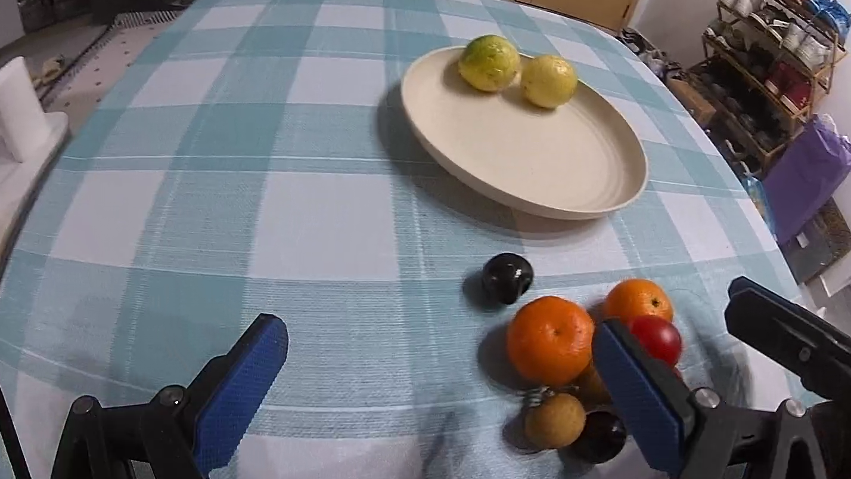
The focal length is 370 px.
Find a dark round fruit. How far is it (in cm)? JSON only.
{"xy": [507, 275], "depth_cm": 18.8}
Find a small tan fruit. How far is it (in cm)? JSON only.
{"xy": [553, 423], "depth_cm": 14.0}
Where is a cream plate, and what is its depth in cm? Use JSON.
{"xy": [573, 161], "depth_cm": 29.2}
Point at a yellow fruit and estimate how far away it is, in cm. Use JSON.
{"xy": [487, 65], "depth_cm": 29.8}
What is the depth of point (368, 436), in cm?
14.2
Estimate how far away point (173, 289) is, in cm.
15.9
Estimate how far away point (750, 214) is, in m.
0.338
